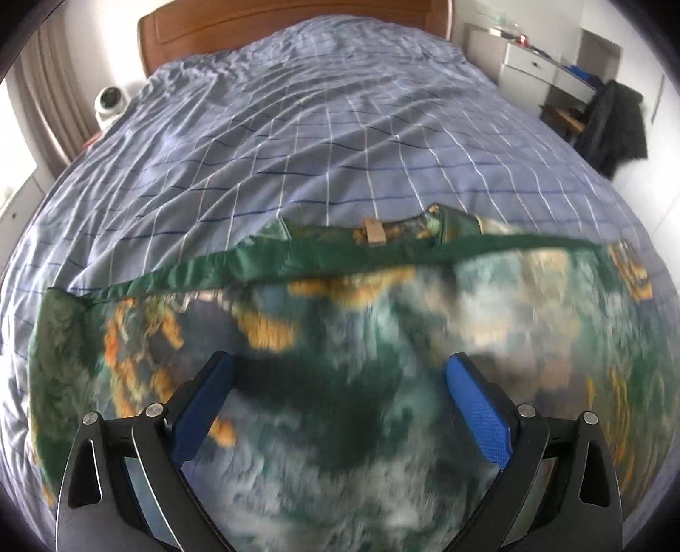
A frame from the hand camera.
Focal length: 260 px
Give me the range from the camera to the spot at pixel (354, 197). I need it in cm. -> 25.6 centimeters.
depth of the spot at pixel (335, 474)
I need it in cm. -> 8.4 centimeters.
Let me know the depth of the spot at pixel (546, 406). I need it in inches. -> 3.4 inches.
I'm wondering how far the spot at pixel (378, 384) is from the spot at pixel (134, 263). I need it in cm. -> 25.0 centimeters.
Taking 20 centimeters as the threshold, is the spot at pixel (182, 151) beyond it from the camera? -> Yes.
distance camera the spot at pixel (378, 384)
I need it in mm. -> 102 millimeters.
